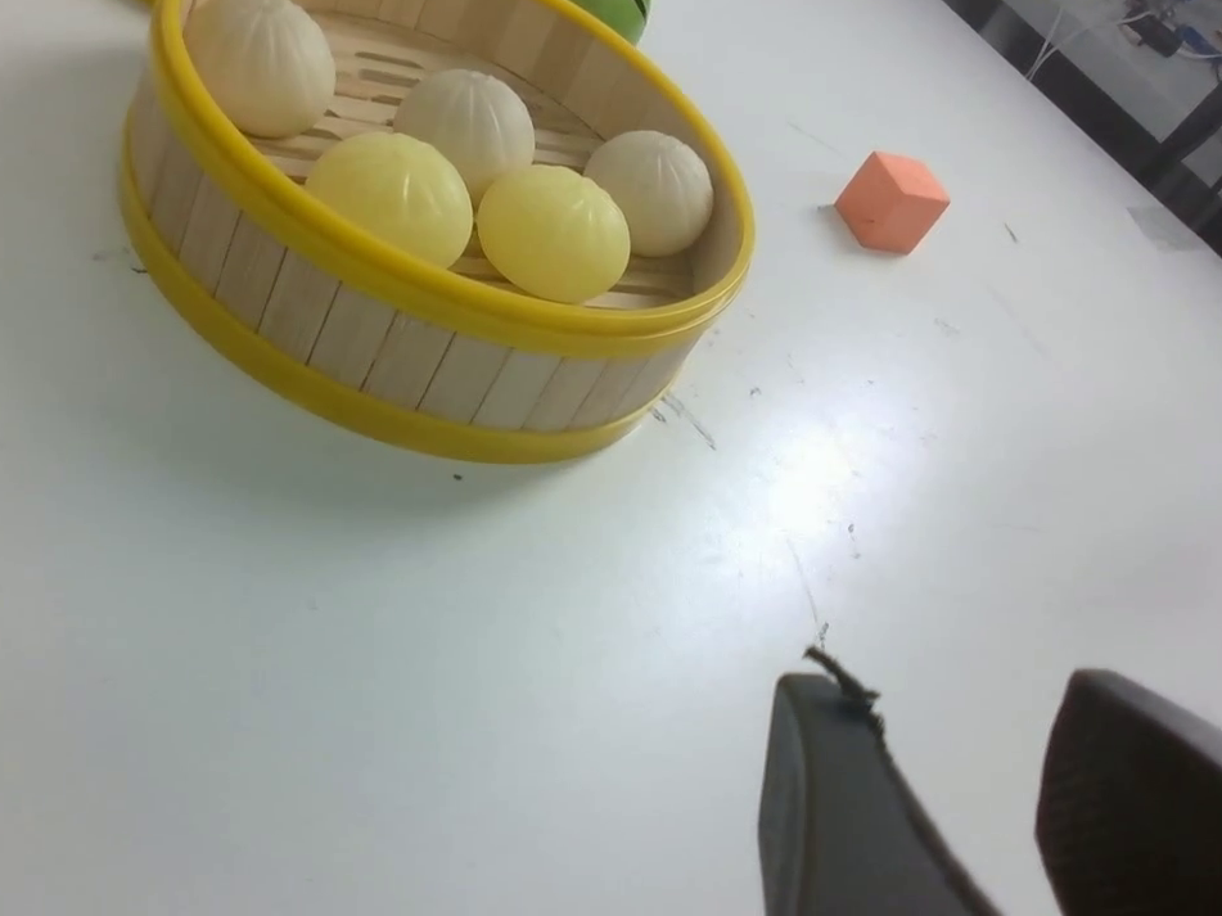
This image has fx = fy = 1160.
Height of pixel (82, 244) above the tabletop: 0.0 centimeters.
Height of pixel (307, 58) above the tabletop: 5.8 centimeters.
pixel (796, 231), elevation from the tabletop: 0.0 centimeters.
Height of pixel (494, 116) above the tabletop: 6.4 centimeters.
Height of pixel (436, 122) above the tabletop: 5.6 centimeters.
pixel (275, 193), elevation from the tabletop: 6.3 centimeters.
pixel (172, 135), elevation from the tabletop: 4.9 centimeters.
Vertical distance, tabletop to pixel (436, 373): 3.4 centimeters.
